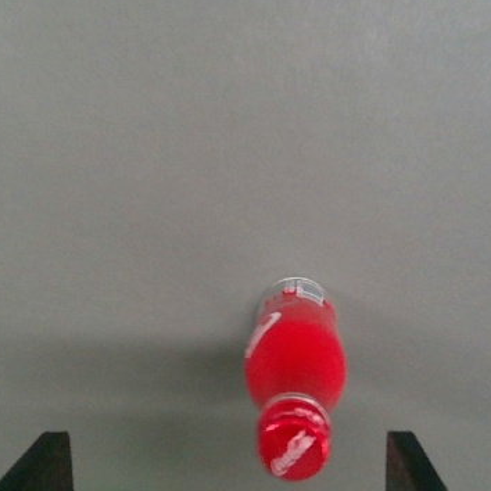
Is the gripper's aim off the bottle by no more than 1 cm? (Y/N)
N
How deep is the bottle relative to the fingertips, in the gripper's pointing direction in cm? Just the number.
8.3
